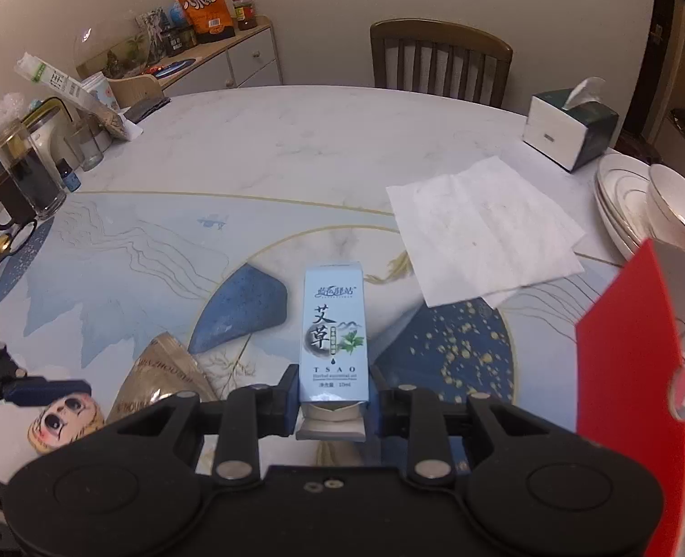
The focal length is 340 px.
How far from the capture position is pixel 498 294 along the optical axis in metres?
0.25

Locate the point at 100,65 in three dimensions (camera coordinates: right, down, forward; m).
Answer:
(-0.646, -0.587, 0.593)

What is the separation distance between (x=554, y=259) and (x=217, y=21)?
112.4 centimetres

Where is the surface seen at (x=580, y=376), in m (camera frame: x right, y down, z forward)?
(0.180, 0.072, 0.200)

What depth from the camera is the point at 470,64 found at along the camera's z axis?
0.87m

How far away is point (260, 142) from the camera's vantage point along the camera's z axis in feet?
1.36

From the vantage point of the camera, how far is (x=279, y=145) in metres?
0.41

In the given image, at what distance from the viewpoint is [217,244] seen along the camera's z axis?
308 mm

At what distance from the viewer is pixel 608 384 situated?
159mm

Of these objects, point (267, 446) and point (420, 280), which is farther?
point (420, 280)

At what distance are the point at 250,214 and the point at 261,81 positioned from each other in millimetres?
929

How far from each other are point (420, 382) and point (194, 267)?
0.22 meters

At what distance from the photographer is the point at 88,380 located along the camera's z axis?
227mm

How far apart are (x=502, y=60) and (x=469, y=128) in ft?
2.04

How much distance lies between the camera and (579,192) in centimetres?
32.6

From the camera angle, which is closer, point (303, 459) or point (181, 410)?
point (181, 410)

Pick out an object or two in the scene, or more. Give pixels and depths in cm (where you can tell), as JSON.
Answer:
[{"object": "bench", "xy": [297, 134], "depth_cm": 41.9}, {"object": "pale blue herbal-oil box", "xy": [333, 336], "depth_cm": 13.8}, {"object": "red bin", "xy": [632, 392]}]

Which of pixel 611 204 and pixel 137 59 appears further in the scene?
pixel 137 59
